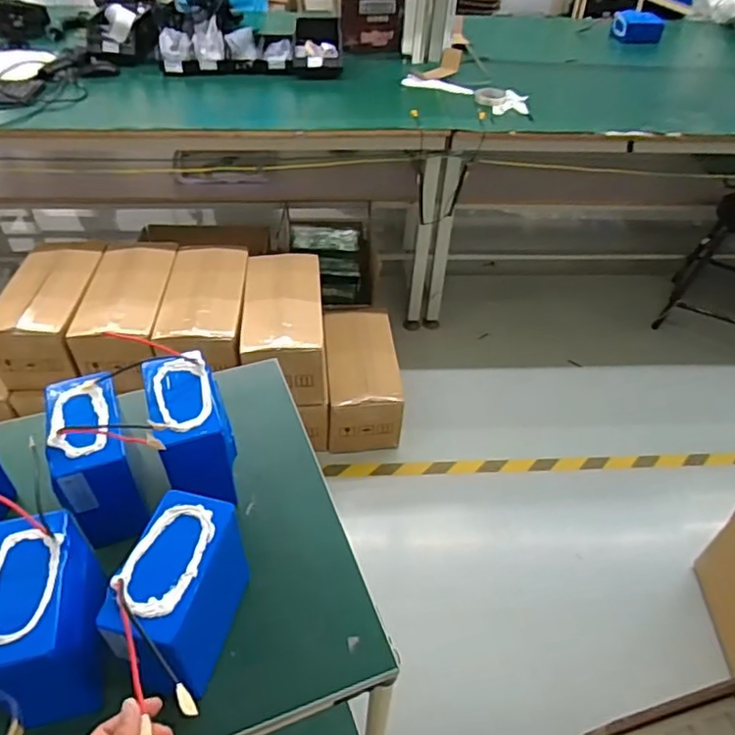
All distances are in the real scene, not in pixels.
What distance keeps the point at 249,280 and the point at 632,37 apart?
1.633 metres

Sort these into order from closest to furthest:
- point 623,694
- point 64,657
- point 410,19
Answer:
point 64,657
point 623,694
point 410,19

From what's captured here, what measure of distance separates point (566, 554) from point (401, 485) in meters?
0.457

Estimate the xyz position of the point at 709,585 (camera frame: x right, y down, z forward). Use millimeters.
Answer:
(783, 500, 1361)

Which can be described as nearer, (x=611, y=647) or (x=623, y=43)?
(x=611, y=647)

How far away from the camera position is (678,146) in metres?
1.550

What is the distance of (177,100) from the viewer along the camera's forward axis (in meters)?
1.834

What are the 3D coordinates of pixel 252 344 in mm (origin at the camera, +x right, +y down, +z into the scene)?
(-276, -55, 1424)

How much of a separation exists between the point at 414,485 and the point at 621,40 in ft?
5.745

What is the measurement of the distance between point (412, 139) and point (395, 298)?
66.3 cm

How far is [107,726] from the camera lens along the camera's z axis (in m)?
0.421

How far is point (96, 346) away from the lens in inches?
57.50

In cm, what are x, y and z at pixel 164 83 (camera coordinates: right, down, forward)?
(-62.4, -87.0, 182.1)

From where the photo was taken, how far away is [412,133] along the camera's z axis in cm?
155.2

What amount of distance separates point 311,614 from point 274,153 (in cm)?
176.0

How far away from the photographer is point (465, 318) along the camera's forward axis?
2013 millimetres

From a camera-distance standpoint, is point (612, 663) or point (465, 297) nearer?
point (612, 663)

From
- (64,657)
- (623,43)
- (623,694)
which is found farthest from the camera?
(623,43)

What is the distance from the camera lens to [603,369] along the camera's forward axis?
200.8 cm

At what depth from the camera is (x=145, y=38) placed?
177.2cm

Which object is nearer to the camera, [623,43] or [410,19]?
[410,19]

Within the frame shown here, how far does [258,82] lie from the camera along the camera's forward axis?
1828 millimetres

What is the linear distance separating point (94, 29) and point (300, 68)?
63.9 cm
